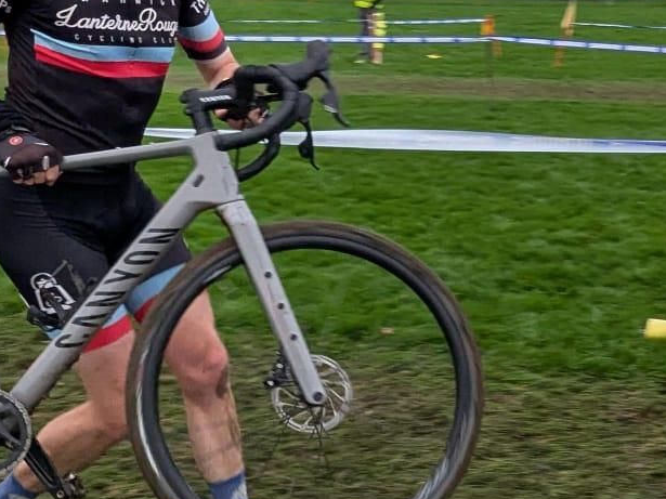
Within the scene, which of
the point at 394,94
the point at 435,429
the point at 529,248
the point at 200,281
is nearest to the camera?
the point at 200,281

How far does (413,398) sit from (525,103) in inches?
405

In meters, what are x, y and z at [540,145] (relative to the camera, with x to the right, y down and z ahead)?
(1.14, -0.57, 5.81)

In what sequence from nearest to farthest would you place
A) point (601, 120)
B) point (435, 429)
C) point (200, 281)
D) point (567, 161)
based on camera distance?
point (200, 281) < point (435, 429) < point (567, 161) < point (601, 120)

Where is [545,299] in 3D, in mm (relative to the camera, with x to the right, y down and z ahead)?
(1222, 287, 6072)

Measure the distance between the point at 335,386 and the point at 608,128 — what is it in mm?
9927

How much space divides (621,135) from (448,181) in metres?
3.49

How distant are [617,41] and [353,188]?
55.4ft

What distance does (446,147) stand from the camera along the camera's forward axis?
5.81 m

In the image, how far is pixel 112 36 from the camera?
9.56 feet

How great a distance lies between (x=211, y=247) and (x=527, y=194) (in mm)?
6047

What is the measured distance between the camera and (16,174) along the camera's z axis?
2730 mm

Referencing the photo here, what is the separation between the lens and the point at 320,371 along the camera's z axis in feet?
10.2

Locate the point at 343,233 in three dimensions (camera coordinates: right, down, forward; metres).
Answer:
(0.03, -0.04, 2.95)

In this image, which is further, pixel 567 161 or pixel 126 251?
pixel 567 161

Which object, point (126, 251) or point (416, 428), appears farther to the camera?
point (416, 428)

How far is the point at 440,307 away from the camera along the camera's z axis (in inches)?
117

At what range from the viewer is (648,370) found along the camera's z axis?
5.03 meters

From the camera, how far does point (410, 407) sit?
4.52 m

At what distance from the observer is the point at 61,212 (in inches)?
118

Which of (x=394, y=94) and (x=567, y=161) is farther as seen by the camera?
(x=394, y=94)

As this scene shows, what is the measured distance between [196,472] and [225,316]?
0.58 meters

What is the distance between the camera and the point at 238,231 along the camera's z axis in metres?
2.98
